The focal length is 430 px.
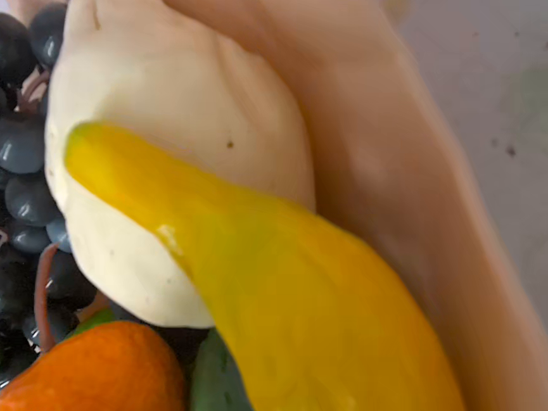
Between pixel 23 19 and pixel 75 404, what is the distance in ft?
0.397

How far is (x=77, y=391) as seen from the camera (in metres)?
0.096

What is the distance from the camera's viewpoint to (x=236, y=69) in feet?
0.300

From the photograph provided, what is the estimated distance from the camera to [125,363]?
10.2 centimetres

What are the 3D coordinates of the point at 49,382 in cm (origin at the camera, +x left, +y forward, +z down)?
(5.4, 9.7, 4.0)

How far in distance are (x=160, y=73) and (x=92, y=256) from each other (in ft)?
0.121

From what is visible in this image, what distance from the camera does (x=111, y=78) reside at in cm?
8.6

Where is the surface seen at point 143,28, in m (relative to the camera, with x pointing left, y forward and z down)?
(0.027, 0.092, -0.033)

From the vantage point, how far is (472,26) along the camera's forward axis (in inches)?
4.30

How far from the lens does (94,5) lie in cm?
9.7

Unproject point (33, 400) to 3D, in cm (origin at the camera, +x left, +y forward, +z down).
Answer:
(5.7, 9.4, 4.3)

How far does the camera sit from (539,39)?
101 mm

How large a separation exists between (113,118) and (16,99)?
0.260ft

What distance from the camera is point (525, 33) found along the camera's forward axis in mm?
103

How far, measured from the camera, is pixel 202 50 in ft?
0.296
